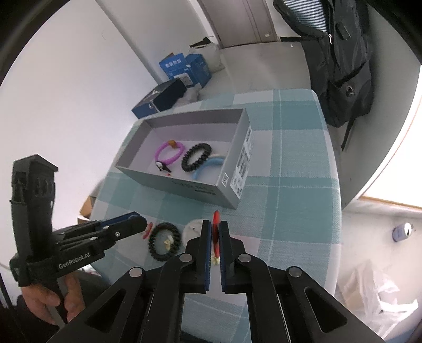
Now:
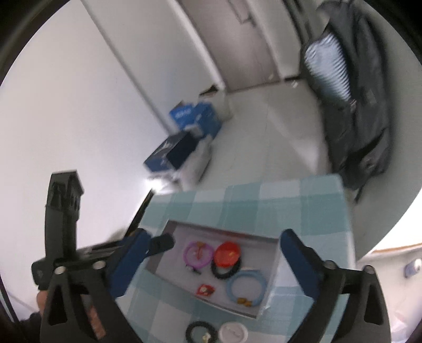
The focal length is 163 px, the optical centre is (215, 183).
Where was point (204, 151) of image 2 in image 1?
[192, 97]
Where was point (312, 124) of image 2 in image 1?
[303, 79]
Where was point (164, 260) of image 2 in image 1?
[137, 160]
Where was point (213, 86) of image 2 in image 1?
[204, 38]
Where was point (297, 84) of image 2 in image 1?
[293, 44]
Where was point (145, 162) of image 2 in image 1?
[133, 110]
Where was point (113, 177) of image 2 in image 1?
[101, 125]
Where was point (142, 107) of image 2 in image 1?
[132, 59]
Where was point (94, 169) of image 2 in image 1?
[83, 119]
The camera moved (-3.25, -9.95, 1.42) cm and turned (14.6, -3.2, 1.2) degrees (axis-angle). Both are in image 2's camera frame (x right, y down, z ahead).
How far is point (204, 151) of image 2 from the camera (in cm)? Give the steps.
Same point in image 1: (192, 97)
Lens distortion: too large to triangulate
Depth by eye ~ 114.0 cm
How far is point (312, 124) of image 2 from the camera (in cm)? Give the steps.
Same point in image 1: (303, 79)
Lens distortion: too large to triangulate
Depth by eye ~ 98.1 cm
